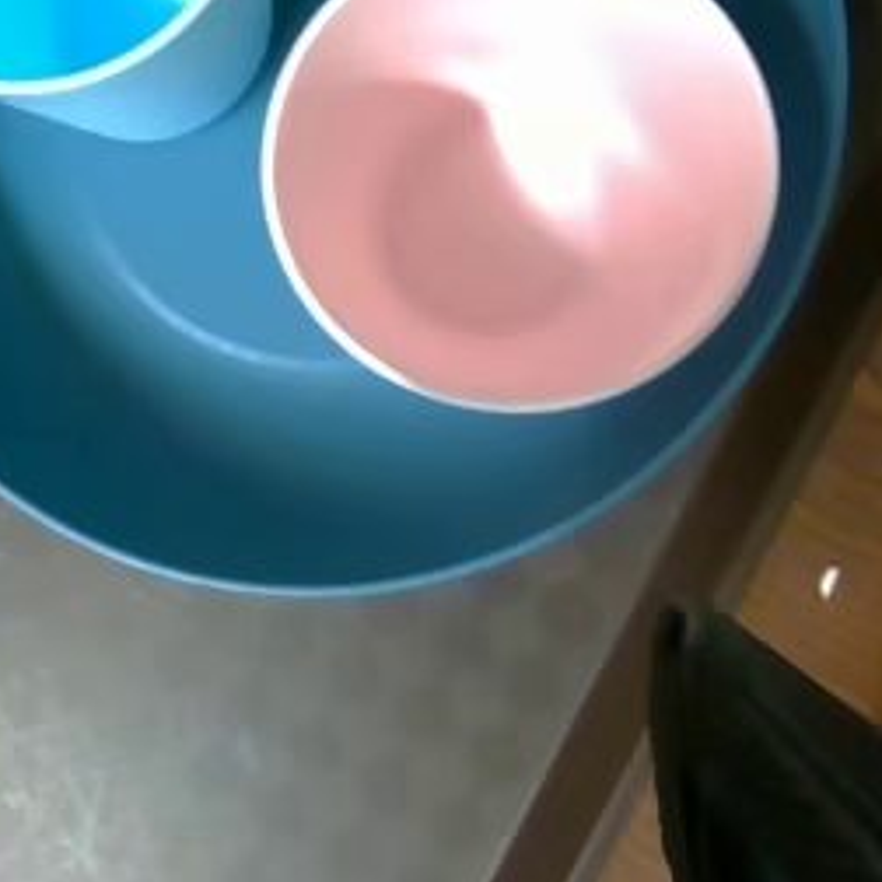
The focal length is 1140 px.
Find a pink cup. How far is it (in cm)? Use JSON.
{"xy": [523, 127], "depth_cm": 19.5}
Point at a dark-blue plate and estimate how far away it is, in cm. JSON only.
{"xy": [103, 348], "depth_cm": 26.2}
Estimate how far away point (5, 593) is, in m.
0.27
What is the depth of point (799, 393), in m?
0.25
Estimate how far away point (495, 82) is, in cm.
19.2
